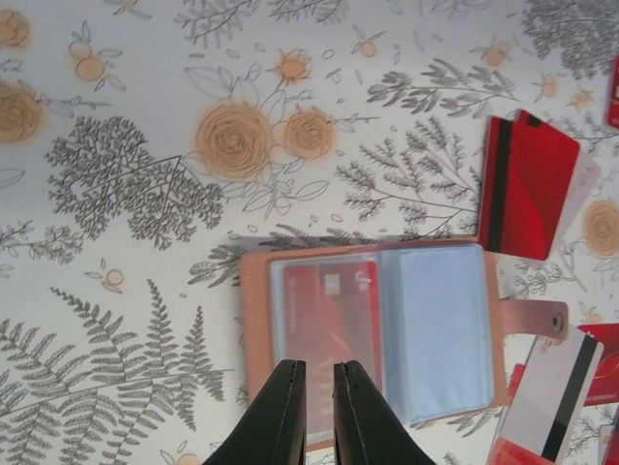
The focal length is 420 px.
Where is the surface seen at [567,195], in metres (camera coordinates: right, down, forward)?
(0.173, -0.025, 0.277)

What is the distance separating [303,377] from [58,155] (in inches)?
6.98

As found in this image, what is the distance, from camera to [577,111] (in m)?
0.286

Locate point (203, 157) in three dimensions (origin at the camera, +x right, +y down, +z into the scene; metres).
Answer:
(-0.055, -0.039, 0.218)

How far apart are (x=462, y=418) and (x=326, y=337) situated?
108 millimetres

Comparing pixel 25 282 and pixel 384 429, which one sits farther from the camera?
pixel 25 282

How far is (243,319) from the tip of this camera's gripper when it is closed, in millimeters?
119

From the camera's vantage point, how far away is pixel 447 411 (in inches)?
9.31

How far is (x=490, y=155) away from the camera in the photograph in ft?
0.857

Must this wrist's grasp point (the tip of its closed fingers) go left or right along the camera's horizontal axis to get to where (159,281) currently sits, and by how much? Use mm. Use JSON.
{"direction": "left", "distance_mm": 78}

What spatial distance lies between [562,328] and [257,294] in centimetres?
16.9

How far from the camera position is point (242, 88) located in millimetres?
225

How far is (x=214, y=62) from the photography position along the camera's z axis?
0.221m

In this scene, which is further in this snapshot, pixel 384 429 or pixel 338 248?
pixel 338 248

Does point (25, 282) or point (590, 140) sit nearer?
point (25, 282)

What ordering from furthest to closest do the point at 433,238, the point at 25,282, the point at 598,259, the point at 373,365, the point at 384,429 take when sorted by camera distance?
the point at 598,259
the point at 433,238
the point at 373,365
the point at 25,282
the point at 384,429

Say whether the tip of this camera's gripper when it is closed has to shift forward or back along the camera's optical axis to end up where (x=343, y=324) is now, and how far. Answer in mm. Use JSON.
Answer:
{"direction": "forward", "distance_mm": 126}

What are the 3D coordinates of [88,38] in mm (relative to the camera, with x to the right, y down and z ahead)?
(-109, -96, 205)

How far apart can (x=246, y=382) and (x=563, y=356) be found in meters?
0.208

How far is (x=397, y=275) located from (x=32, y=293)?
181 millimetres

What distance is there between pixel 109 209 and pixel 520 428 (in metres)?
0.274

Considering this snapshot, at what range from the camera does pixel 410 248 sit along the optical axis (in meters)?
0.235

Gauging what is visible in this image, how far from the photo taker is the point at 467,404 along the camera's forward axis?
24.0cm

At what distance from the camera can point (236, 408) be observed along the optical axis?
0.217 metres

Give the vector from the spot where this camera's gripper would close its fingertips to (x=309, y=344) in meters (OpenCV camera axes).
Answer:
(-0.003, 0.023, 0.121)

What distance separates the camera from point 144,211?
209mm

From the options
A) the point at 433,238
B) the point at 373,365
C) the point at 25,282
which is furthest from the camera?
the point at 433,238
